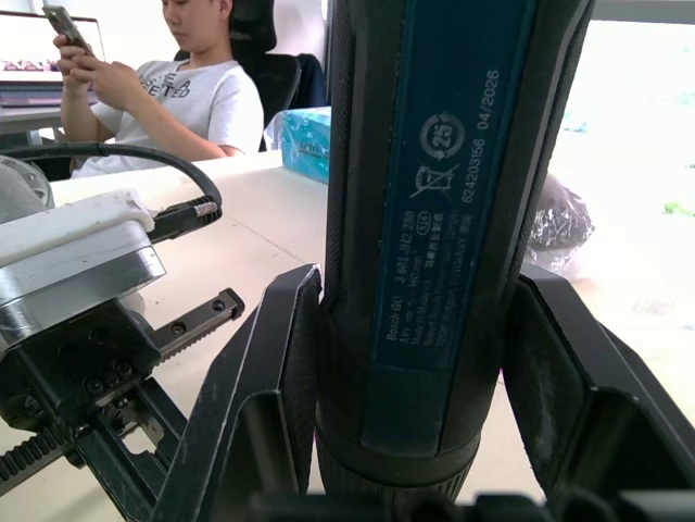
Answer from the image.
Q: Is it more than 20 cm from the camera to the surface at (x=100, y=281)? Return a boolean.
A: False
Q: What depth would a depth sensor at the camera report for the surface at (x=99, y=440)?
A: 13.2 cm.
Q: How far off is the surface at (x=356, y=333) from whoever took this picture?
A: 7.5 cm.
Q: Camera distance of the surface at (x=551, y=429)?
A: 6.4 cm.
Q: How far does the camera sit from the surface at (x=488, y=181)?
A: 6.1 cm.
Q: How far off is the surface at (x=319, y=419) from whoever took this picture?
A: 9.2 cm.
